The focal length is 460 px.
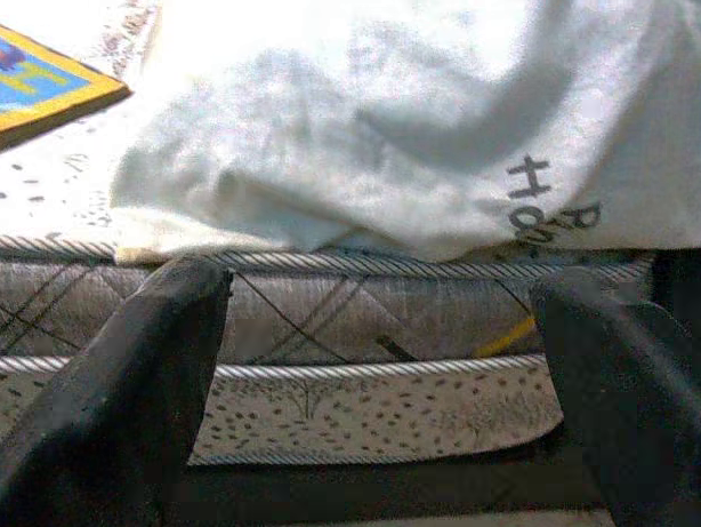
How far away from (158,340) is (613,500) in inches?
2.90

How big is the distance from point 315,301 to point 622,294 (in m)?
0.181

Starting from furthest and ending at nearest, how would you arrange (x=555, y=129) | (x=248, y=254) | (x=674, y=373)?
(x=248, y=254) → (x=555, y=129) → (x=674, y=373)

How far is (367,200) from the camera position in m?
0.212

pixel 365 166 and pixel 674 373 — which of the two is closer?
pixel 674 373

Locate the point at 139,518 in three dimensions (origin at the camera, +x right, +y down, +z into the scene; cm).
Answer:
(-2.9, 3.5, 6.4)

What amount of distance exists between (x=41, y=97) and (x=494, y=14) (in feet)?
1.019

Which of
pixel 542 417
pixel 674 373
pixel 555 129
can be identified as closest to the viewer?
pixel 674 373

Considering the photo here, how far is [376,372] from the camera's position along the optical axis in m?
0.267

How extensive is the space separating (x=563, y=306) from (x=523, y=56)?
0.135 meters

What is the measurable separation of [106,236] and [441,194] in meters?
0.170

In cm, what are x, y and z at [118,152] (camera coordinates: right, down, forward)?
(-11.6, -5.5, 23.1)

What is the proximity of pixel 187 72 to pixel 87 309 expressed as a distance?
0.420ft

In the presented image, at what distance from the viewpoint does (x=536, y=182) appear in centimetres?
20.5

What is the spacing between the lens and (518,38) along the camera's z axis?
0.600 feet

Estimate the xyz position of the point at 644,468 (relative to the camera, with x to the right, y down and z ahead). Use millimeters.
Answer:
(41, 29, 66)

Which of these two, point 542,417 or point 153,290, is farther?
point 542,417

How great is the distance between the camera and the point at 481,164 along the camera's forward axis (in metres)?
0.205

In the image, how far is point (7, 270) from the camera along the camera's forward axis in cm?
22.6

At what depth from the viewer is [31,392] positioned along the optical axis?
0.263m

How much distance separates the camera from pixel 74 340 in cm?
24.3

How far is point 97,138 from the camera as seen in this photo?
1.016ft
